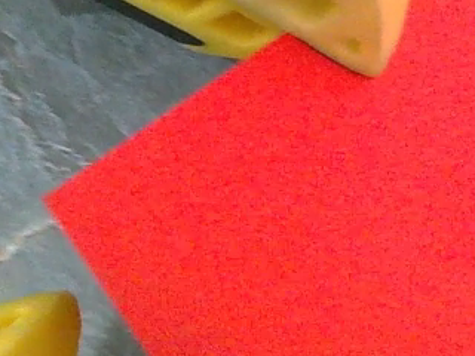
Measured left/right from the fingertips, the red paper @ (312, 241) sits 0.004 meters to the right.
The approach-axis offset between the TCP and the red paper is 0.017 meters.
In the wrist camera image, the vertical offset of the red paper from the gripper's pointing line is 0.002 meters up.
